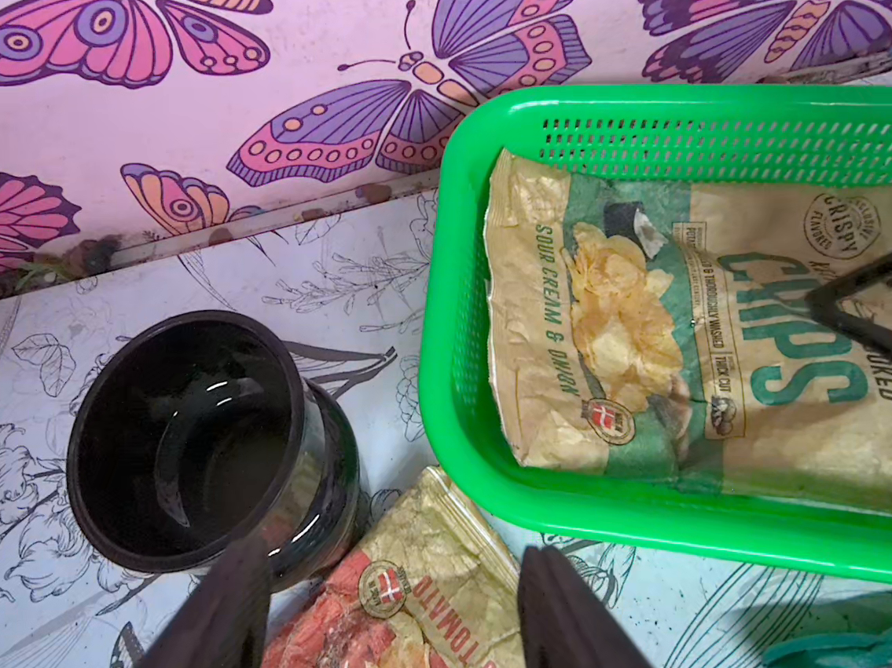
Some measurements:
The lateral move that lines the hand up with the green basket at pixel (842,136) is 27.9 cm right.
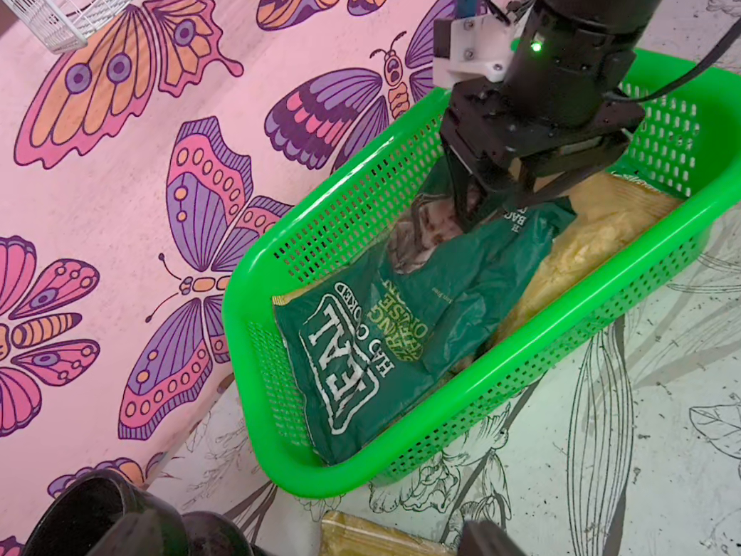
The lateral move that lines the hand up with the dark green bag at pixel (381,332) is 5.3 cm right.
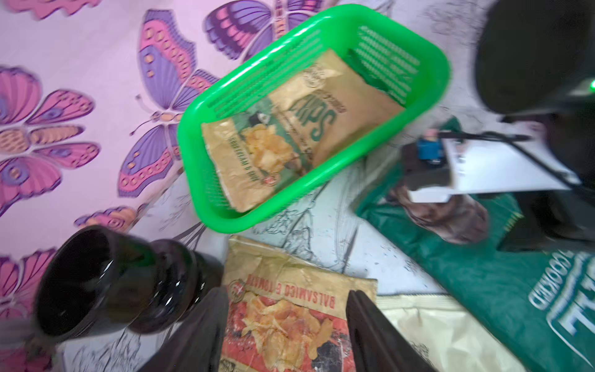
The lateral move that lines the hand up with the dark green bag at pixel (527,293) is 22.8 cm right.
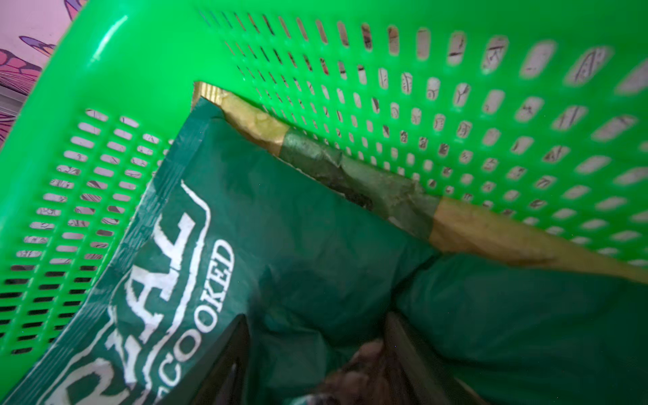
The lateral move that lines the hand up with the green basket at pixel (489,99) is 4.2 cm right.
